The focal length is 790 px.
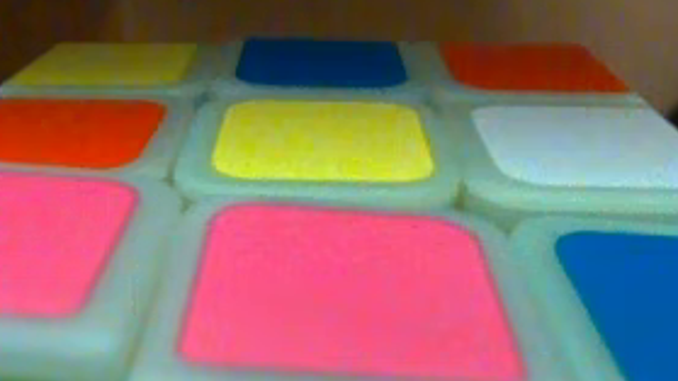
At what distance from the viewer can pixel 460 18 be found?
15.0cm

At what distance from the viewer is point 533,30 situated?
150 millimetres

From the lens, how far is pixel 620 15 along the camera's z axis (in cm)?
14.8

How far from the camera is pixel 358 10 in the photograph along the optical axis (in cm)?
14.9
